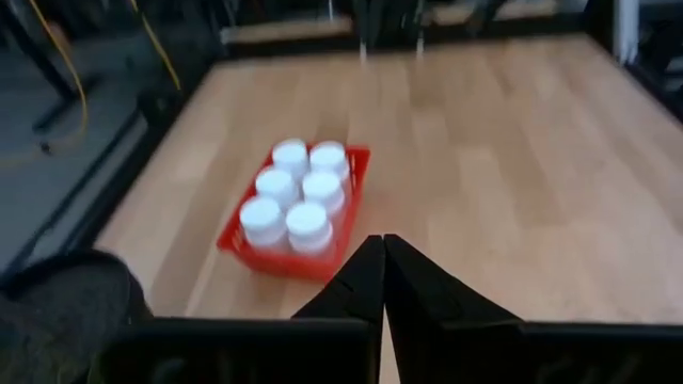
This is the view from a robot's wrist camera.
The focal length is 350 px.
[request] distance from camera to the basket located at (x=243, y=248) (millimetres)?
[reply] roughly 323 millimetres
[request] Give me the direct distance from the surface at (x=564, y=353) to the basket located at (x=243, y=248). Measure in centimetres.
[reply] roughly 31.4 centimetres
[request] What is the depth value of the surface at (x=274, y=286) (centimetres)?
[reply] roughly 33.9 centimetres
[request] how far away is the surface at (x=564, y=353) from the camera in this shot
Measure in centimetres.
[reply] roughly 3.4 centimetres
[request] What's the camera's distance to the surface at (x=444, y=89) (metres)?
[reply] roughly 0.556 metres
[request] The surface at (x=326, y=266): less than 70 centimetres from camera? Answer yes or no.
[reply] yes
